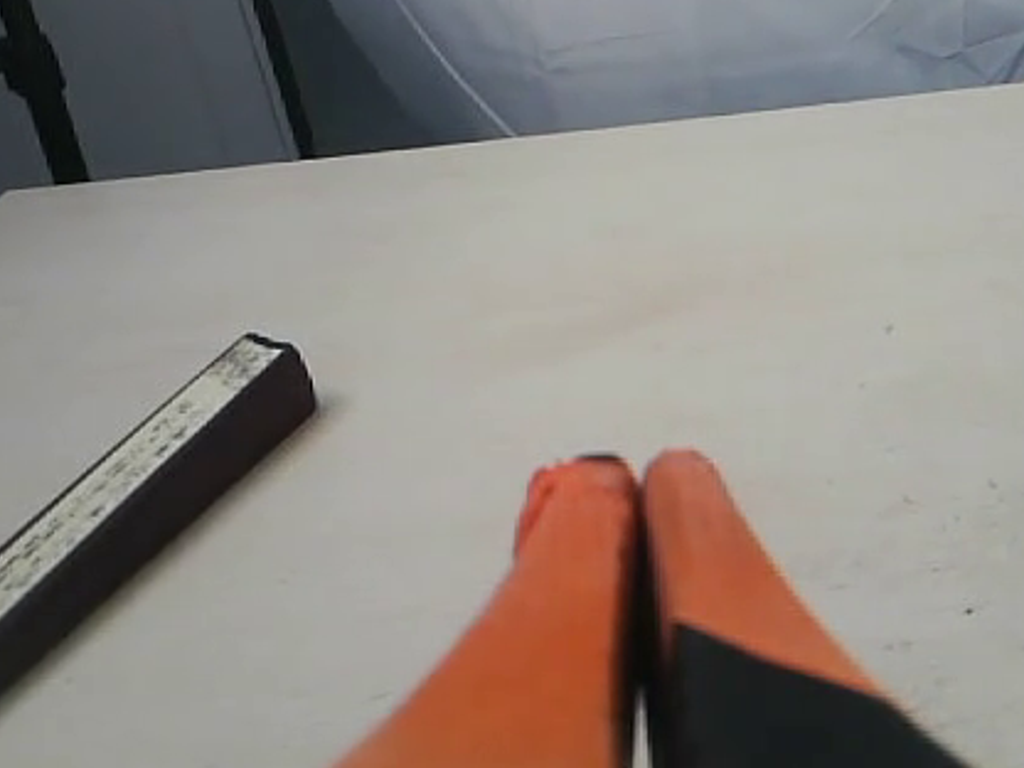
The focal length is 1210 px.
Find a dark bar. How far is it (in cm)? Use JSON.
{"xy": [65, 552], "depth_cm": 37.8}
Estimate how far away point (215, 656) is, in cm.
36.9
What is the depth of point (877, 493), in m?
0.393
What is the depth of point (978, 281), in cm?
49.3
